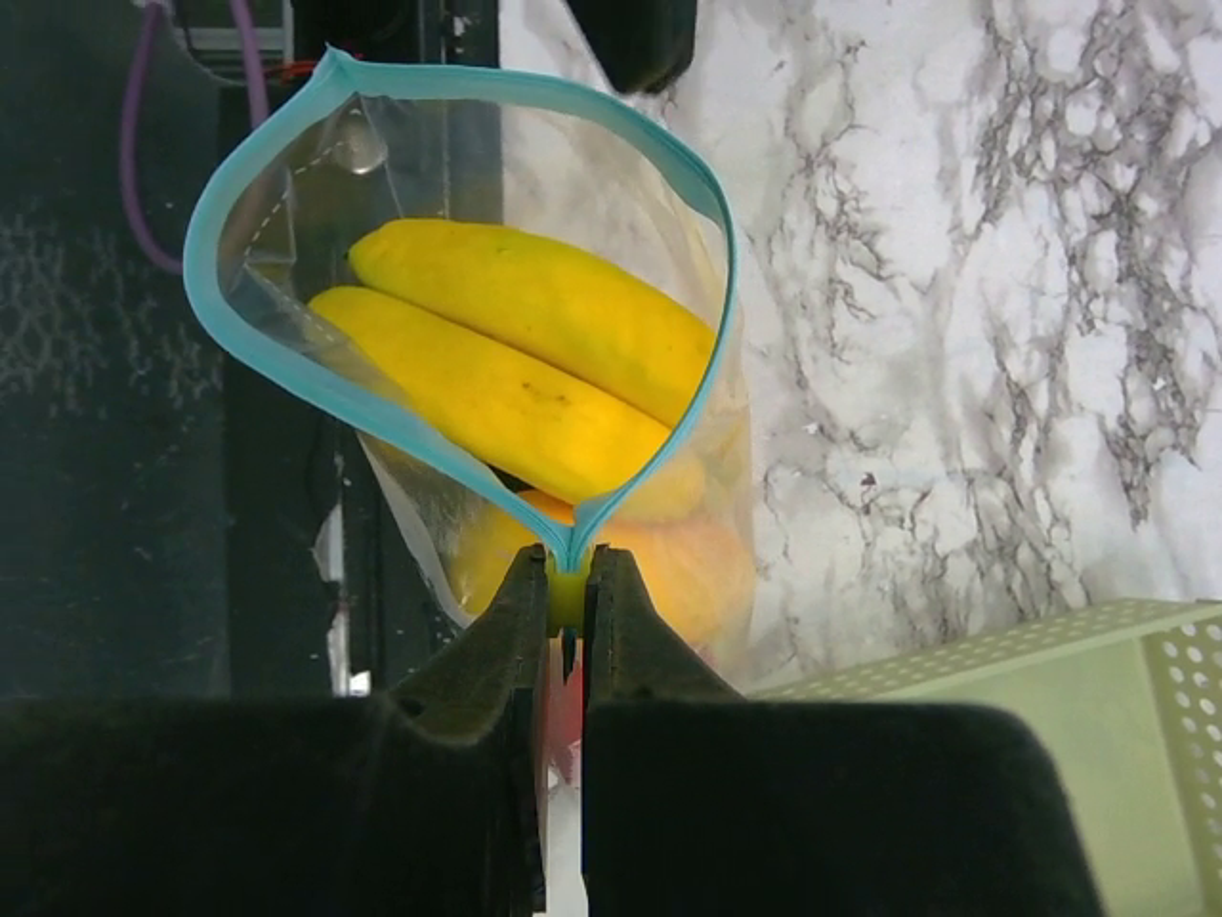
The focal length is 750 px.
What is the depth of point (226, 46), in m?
0.422
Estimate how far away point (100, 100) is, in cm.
41.5
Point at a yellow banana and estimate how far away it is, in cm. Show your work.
Pixel: (520, 287)
Edge pixels: (511, 346), (559, 242)
Size in the image = √((559 - 511)² + (346 - 242)²) = 115 px
Real size ≈ 3.6 cm
Distance = focal length × real size / size in the image = 750 × 3.6 / 115 = 23.5 cm
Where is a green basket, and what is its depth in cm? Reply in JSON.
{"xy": [1114, 682], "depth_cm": 44.6}
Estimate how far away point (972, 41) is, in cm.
46.0
